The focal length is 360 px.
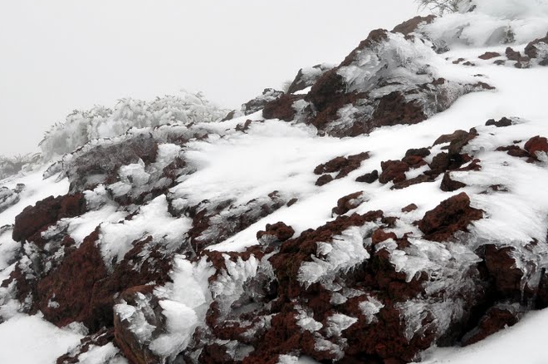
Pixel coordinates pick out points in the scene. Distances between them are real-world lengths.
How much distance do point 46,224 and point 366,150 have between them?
7.05 metres

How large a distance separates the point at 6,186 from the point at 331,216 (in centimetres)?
1435

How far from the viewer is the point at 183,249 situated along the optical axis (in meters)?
5.89

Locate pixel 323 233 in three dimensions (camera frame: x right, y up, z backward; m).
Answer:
(0.59, -0.61, -4.32)

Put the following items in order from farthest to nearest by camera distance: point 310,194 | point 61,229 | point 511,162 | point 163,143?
1. point 163,143
2. point 61,229
3. point 310,194
4. point 511,162

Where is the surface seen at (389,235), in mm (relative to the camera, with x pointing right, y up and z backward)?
(1299, -599, -4030)

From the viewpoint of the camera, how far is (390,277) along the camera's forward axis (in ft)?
12.6

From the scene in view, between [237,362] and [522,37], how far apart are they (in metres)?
12.3

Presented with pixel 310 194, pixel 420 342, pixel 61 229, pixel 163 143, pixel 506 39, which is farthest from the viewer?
pixel 506 39

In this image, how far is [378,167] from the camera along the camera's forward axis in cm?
626

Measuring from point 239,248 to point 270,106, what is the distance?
5684 mm

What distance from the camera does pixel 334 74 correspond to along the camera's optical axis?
9031 mm

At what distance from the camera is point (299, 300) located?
160 inches

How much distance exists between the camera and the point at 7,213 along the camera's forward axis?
11188 millimetres

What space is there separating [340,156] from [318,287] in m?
3.47

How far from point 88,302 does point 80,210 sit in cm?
289

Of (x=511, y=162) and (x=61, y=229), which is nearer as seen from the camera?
(x=511, y=162)

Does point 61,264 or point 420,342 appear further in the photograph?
point 61,264

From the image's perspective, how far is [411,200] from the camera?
4.62m

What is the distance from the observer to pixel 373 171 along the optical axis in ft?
19.5

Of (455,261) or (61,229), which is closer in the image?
(455,261)

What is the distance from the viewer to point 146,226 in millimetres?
6311

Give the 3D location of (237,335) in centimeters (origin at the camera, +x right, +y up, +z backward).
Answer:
(-41, -172, -412)
